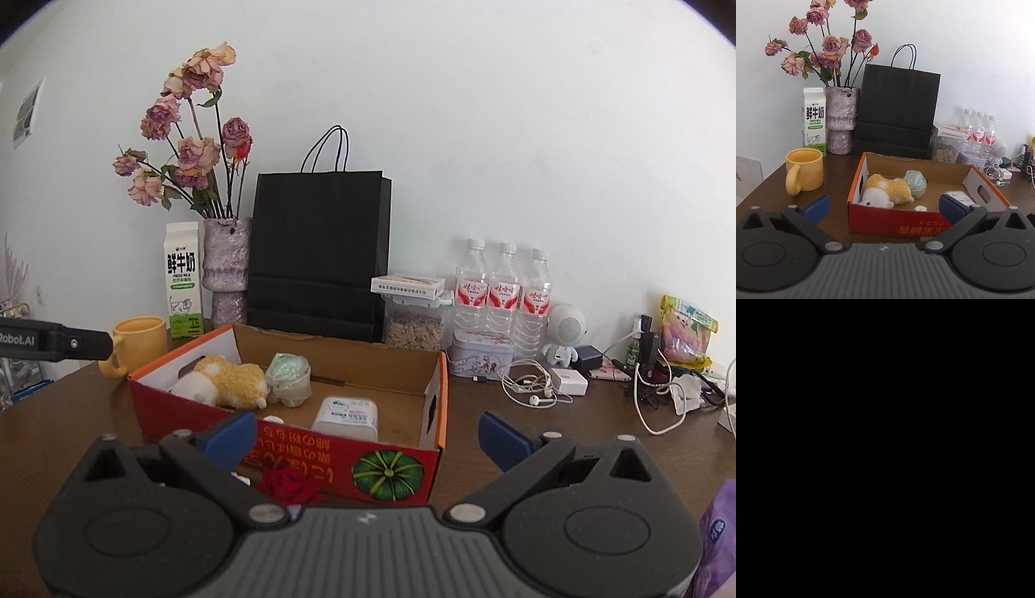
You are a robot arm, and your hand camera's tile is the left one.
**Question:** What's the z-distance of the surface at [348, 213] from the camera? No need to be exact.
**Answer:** 56 cm

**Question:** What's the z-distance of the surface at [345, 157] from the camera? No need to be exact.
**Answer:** 63 cm

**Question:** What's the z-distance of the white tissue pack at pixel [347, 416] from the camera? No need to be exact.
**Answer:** 34 cm

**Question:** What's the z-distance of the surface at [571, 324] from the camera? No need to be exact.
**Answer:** 56 cm

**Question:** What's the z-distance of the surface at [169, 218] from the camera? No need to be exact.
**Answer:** 76 cm

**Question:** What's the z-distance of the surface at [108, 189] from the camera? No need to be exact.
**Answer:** 79 cm

